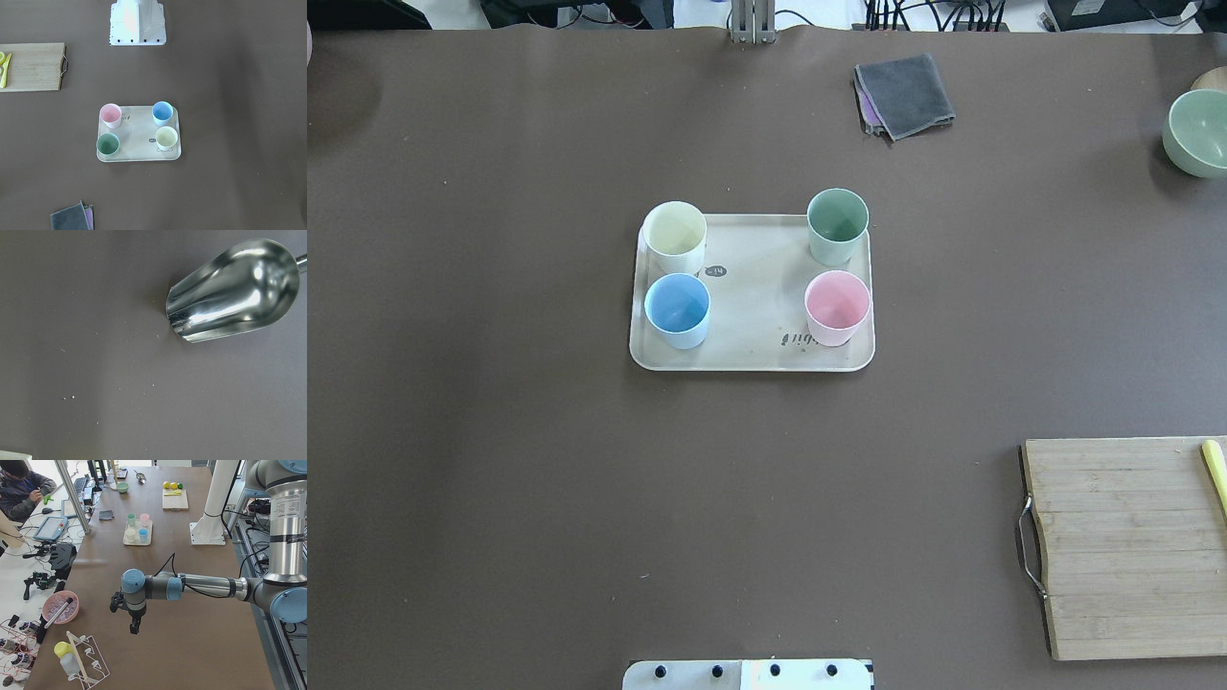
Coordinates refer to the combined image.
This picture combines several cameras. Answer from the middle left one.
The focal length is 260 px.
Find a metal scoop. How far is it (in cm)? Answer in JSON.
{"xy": [232, 289], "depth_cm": 30.2}
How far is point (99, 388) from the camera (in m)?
0.334
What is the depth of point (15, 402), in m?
0.331
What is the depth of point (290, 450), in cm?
36.0
